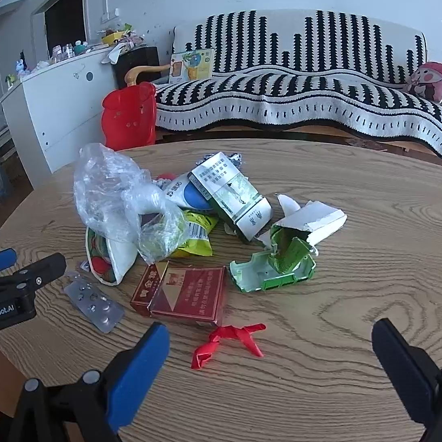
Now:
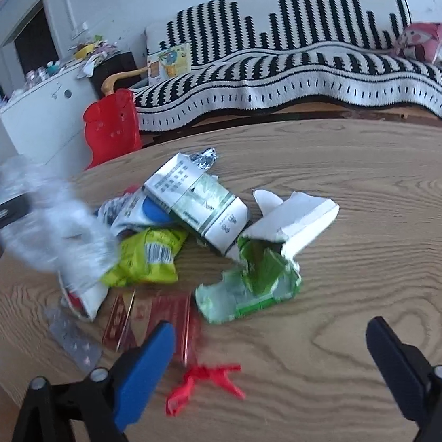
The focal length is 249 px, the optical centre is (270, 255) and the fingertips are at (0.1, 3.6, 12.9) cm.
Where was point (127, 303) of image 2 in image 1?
[160, 270]
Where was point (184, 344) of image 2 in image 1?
[215, 307]
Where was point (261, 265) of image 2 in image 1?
[288, 249]
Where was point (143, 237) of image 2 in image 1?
[184, 216]
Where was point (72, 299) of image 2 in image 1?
[96, 264]
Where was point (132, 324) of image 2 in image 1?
[164, 288]
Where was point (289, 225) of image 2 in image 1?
[312, 222]
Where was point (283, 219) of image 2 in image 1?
[307, 217]
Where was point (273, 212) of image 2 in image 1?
[297, 212]
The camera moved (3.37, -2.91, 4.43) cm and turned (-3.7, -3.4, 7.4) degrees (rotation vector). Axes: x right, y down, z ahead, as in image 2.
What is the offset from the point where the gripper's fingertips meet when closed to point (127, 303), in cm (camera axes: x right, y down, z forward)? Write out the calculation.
In image 1: (160, 270)
Lens distortion: too large to triangulate
Estimated depth ≈ 19.1 cm
Right of the camera ≈ -12.7 cm
Down from the camera ≈ 4.2 cm
Offset = (right, down, depth) − fingertips = (-12.7, 4.2, 19.1) − (0.1, 3.6, 12.9) = (-12.8, 0.6, 6.2) cm
Would closing now pinch that exact spot? no
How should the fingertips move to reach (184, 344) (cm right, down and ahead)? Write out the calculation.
In image 1: (215, 307)
Lens distortion: too large to triangulate
Estimated depth ≈ 16.3 cm
Right of the camera ≈ -6.2 cm
Down from the camera ≈ 6.3 cm
Offset = (right, down, depth) − fingertips = (-6.2, 6.3, 16.3) − (0.1, 3.6, 12.9) = (-6.3, 2.7, 3.4) cm
Would closing now pinch that exact spot? no
